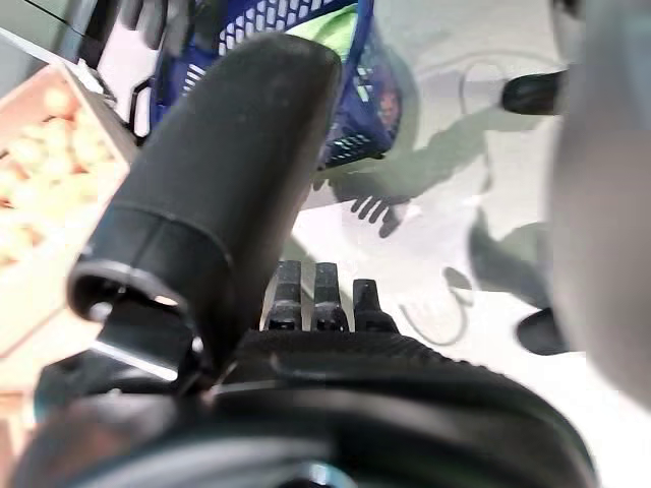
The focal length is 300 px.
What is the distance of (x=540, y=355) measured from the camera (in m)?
0.502

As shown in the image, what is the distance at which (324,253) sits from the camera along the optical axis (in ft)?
2.429

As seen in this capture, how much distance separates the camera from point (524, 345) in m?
0.515

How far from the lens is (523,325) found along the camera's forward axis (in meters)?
0.520

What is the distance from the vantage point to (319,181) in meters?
0.776

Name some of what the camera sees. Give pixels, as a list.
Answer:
- basket [351,133]
